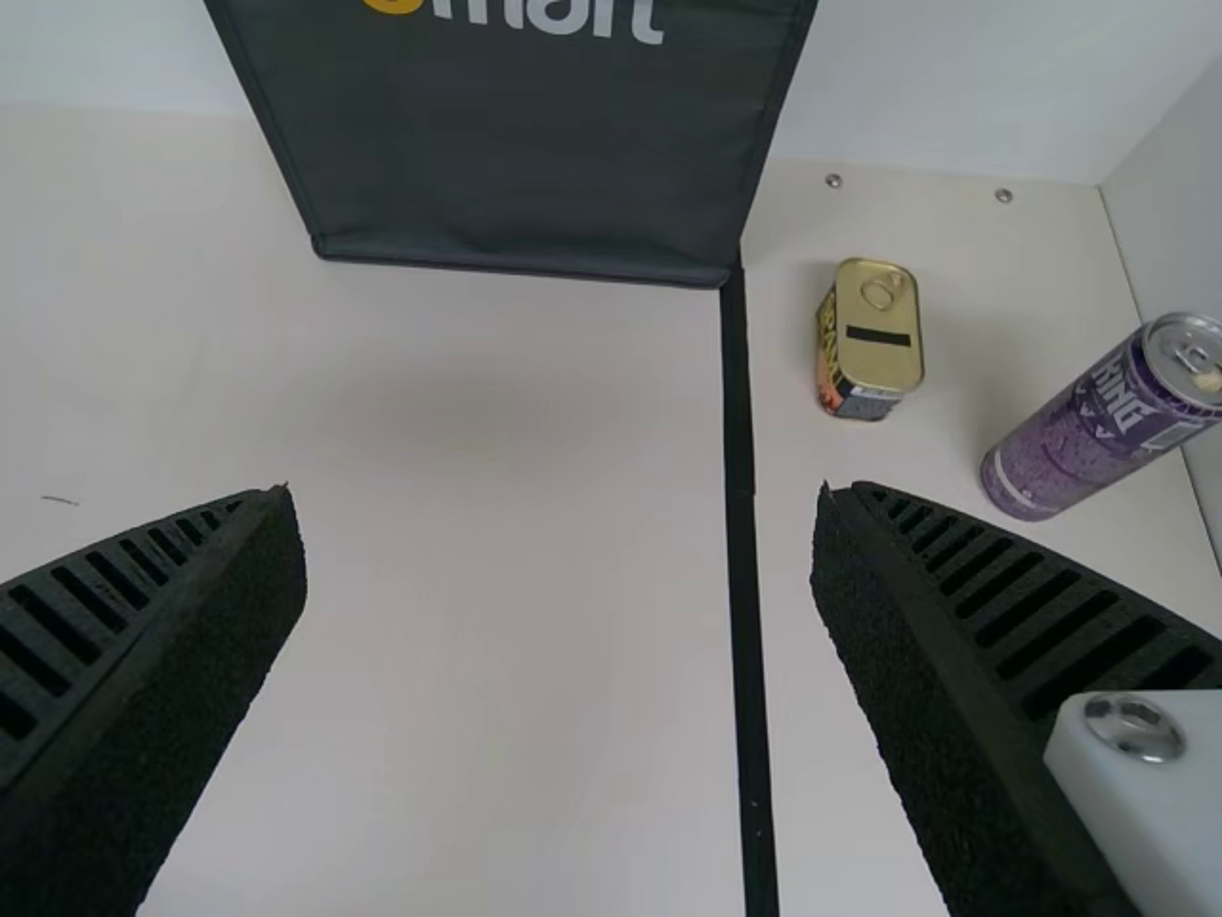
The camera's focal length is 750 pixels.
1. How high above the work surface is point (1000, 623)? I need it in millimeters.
About 356 millimetres
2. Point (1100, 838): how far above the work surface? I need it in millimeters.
About 372 millimetres
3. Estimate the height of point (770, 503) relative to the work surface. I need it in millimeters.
About 0 millimetres
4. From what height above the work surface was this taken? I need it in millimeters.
About 433 millimetres
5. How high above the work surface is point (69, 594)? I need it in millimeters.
About 348 millimetres
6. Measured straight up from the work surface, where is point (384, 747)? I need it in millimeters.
About 0 millimetres
